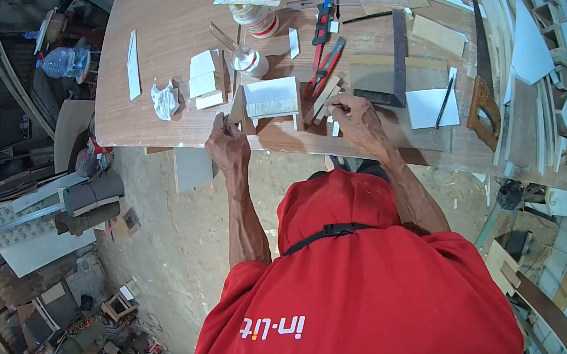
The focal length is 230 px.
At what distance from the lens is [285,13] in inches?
18.58

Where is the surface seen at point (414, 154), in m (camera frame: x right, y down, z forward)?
(0.304, -0.054, 0.470)

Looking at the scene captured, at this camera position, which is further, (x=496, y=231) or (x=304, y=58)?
(x=496, y=231)

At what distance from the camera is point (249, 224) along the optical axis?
0.398 meters

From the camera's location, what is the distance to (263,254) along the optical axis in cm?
39.0

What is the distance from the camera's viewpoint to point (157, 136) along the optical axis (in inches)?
26.14

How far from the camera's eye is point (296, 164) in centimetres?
134.4

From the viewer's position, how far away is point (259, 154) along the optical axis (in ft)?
4.604

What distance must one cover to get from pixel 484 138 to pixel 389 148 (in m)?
0.299

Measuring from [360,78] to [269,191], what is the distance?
3.497ft

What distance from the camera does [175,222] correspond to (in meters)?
1.741

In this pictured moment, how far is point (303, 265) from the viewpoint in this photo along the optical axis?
0.289 metres

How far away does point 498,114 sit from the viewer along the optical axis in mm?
354

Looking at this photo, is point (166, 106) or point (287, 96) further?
point (166, 106)

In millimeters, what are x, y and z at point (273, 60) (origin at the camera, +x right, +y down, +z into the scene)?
(-26, -284, 507)

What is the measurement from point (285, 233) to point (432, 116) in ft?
1.334

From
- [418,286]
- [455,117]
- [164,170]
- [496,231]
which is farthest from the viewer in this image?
[164,170]

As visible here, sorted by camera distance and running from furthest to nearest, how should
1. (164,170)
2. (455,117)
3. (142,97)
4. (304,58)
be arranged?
1. (164,170)
2. (142,97)
3. (304,58)
4. (455,117)

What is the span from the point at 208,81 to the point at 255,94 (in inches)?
5.96

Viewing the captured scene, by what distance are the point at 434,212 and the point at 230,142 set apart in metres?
0.372

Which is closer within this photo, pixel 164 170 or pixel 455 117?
pixel 455 117

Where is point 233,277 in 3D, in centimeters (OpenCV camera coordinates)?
(-8.1, 16.3, 33.7)

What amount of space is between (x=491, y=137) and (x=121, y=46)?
1292 millimetres
